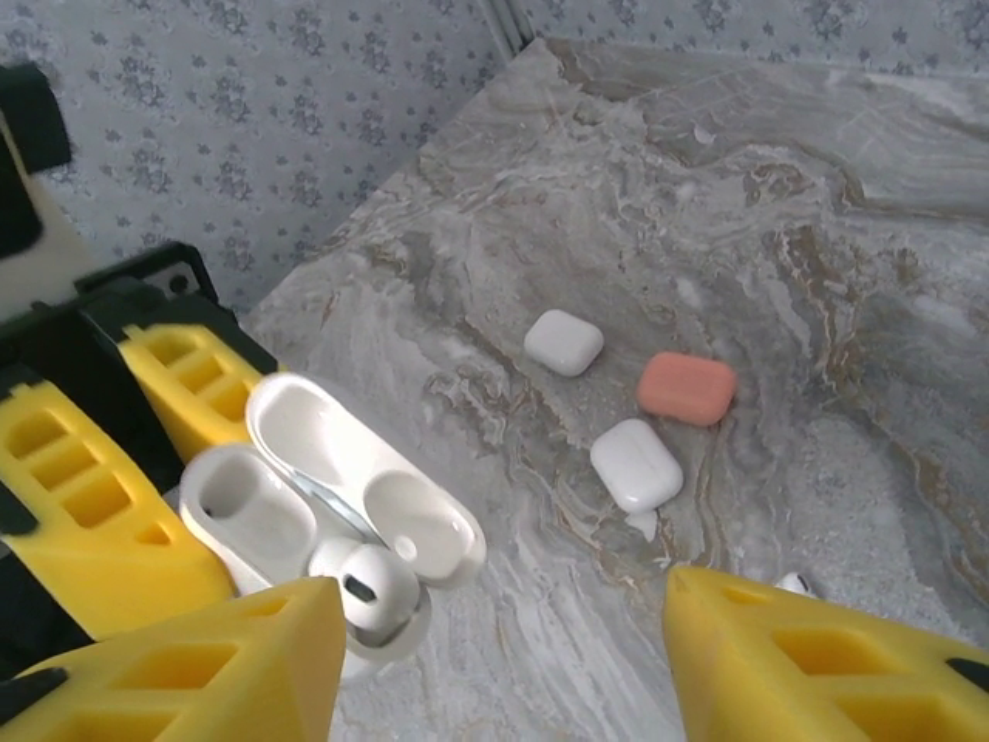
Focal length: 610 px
the red-orange case at x=686, y=388 left-right relation to gripper ... Right.
the red-orange case at x=686, y=388 offset from fingertips along pointing direction ... 27.3cm.
